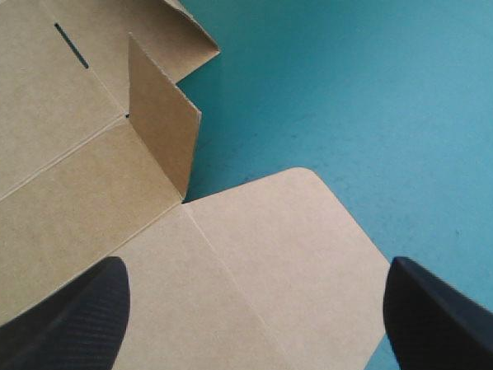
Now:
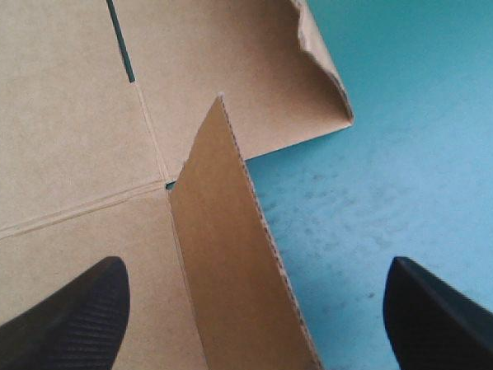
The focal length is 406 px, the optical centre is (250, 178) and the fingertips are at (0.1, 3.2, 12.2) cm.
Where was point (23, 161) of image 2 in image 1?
[38, 131]
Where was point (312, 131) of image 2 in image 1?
[199, 62]
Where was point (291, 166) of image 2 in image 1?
[194, 84]
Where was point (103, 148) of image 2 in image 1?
[82, 108]
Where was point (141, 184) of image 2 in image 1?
[111, 120]
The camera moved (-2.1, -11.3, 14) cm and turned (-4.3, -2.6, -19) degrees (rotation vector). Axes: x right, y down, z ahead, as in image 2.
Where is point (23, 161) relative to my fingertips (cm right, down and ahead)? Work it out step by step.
Same point in image 1: (38, 131)
Lens distortion: small
Without the rotation = (38, 131) rotated by (4.3, 2.6, 19) degrees = (89, 38)
Shift in y = 38 − 161 = -123 px
Pixels from centre = 38 − 178 = -140 px
Depth = (focal length × move down − pixels from centre × move ahead) / shift = (406 × (-11.3) − (-140) × 14) / (-123) = (-4587.8 − (-1960)) / (-123) = -2627.8 / (-123) = 21.4 cm
Right of the camera ≈ -11.8 cm
Down from the camera ≈ -0.9 cm
From the fingertips = (right, down, depth) − fingertips = (-11.8, -0.9, 21.4) − (0.1, 3.2, 12.2) = (-11.9, -4.1, 9.2) cm
If I closed now, would that point be between the fingertips? no
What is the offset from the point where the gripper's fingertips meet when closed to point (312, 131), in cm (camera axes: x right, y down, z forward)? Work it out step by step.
Same point in image 1: (199, 62)
Lens distortion: small
Without the rotation = (199, 62) rotated by (4.3, 2.6, 19) degrees = (263, 22)
Shift in y = 22 − 131 = -109 px
Pixels from centre = 22 − 178 = -156 px
Depth = (focal length × move down − pixels from centre × move ahead) / shift = (406 × (-11.3) − (-156) × 14) / (-109) = (-4587.8 − (-2184)) / (-109) = -2403.8 / (-109) = 22.1 cm
Right of the camera = (x − centre x) × depth / focal length = (312 − 250) × 22.1 / 406 = 3.4 cm
Down from the camera = (y − centre y) × depth / focal length = (131 − 178) × 22.1 / 406 = -2.6 cm
From the fingertips = (right, down, depth) − fingertips = (3.4, -2.6, 22.1) − (0.1, 3.2, 12.2) = (3.3, -5.8, 9.9) cm
If I closed now, would that point be between the fingertips? no
